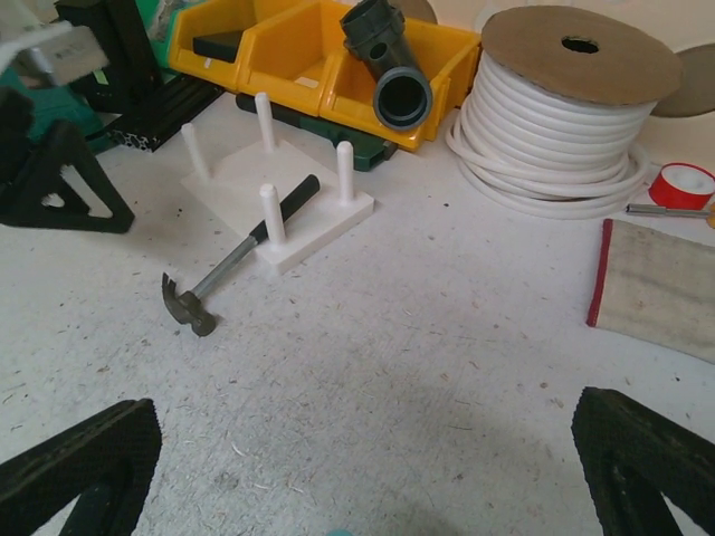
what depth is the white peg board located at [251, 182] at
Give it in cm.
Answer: About 42 centimeters
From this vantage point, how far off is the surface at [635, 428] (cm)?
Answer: About 7 centimeters
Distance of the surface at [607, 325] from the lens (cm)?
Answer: About 32 centimeters
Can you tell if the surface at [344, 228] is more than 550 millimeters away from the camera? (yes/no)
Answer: No
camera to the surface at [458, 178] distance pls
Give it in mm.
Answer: About 446 millimeters
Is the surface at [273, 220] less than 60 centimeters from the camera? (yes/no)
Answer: Yes
